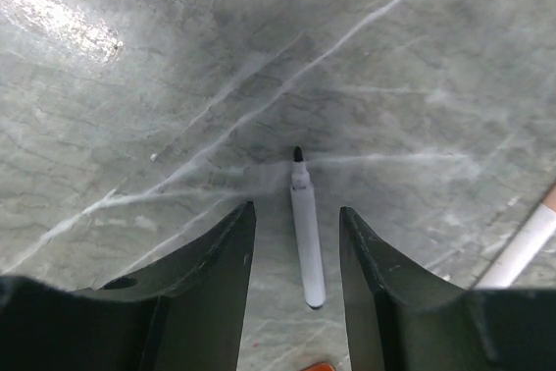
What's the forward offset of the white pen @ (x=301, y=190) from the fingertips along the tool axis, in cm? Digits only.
0.9
